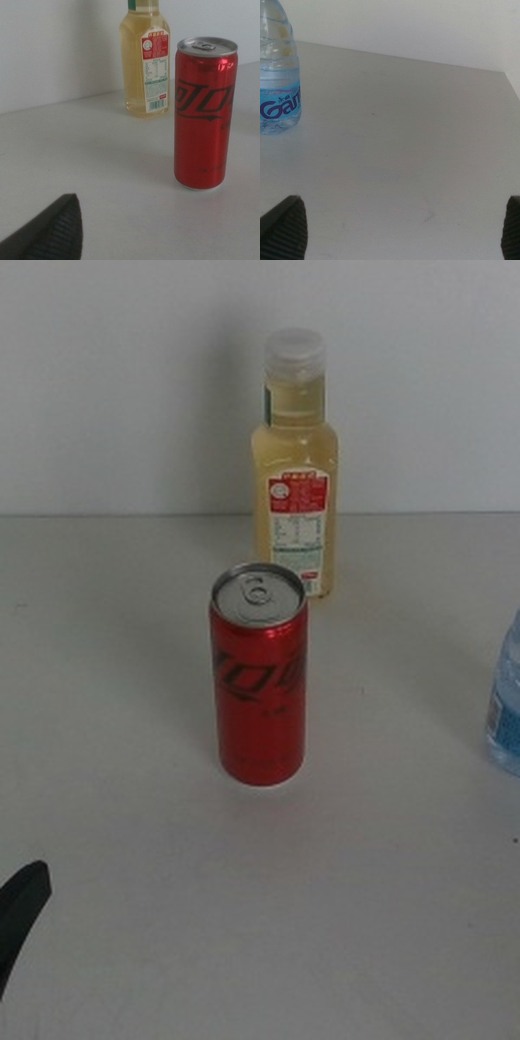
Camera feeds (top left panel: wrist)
From where this photo was taken, how far away is the juice bottle at (144, 61) (cm)? about 44.5cm
If I'm looking through this camera, how far away is the red can at (204, 112) (cm)? about 29.3cm
left or right of the jaws: the red can at (204, 112) right
In order to align with the juice bottle at (144, 61), should the arm translate left or right? left
